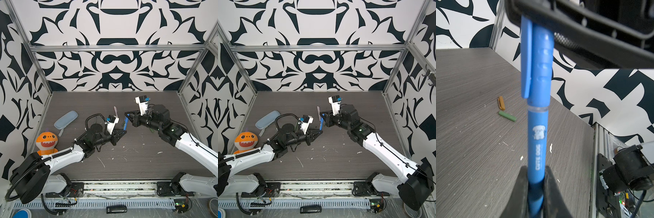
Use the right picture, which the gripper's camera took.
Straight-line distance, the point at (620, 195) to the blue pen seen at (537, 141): 49.1 centimetres.
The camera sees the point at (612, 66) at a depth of 7.6 centimetres.
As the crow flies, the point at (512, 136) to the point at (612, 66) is 32.8 centimetres.
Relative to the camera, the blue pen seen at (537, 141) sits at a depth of 6.3 centimetres.
